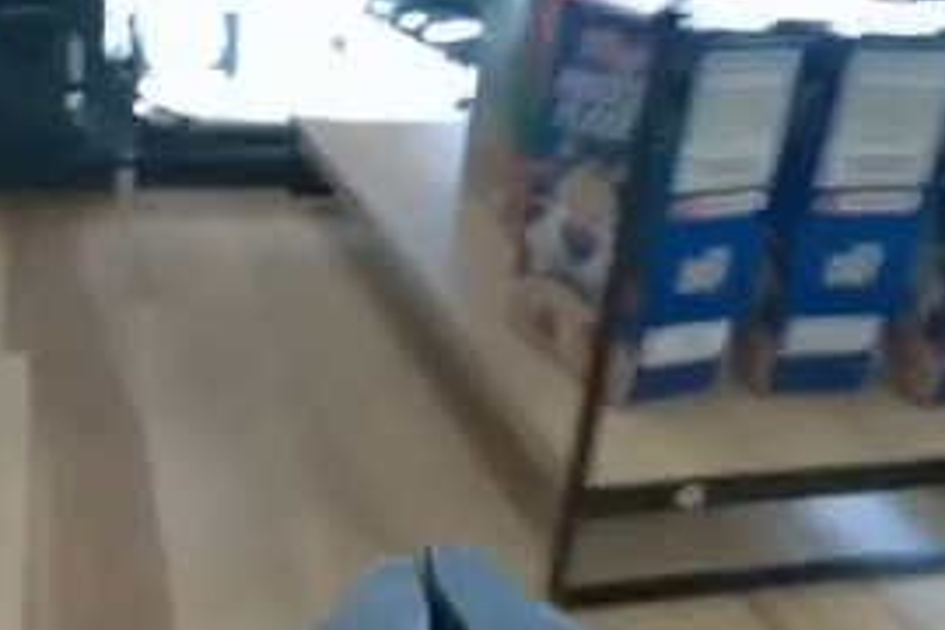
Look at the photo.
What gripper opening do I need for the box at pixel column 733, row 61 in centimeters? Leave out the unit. 7.4
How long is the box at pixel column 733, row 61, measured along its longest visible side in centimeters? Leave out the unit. 12.5
